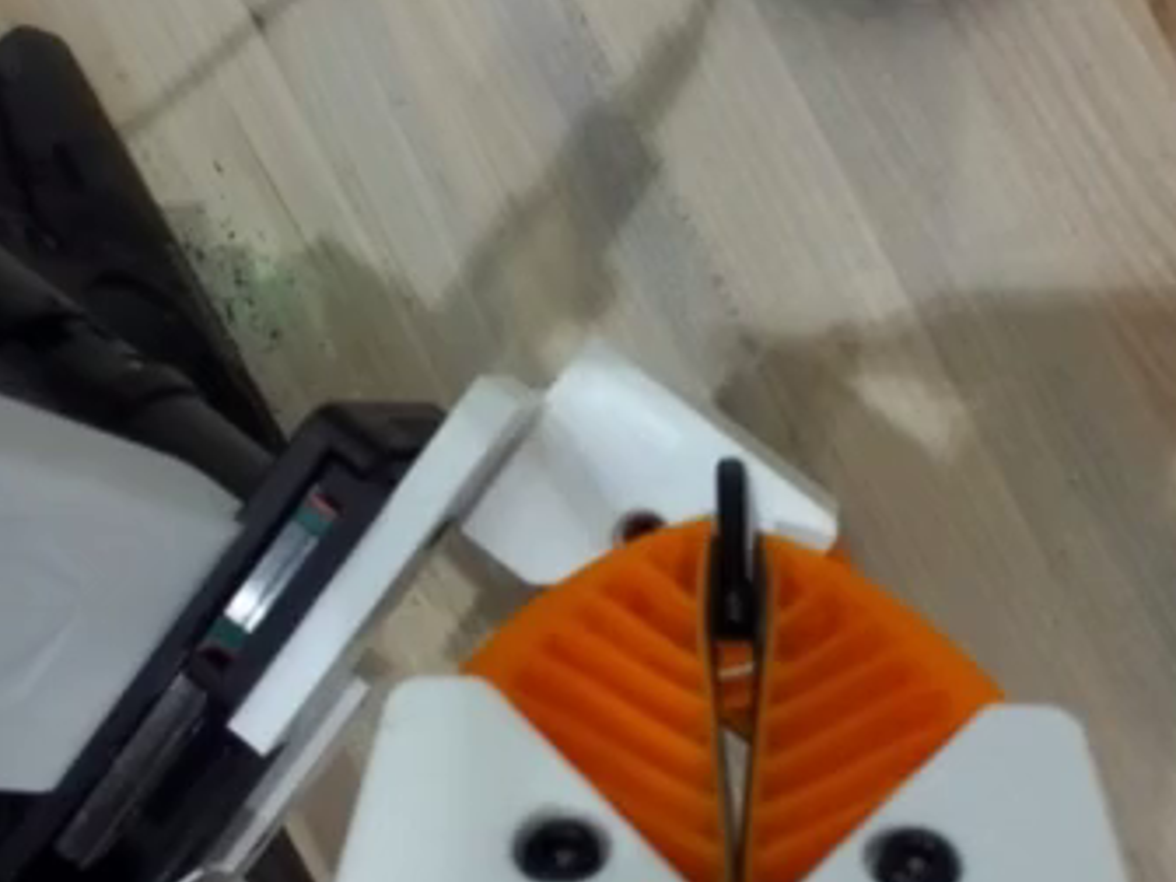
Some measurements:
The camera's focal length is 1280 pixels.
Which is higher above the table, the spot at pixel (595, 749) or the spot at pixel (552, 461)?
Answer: the spot at pixel (595, 749)
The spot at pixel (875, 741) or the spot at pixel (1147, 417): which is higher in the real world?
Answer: the spot at pixel (875, 741)
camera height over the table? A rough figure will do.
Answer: 37 centimetres
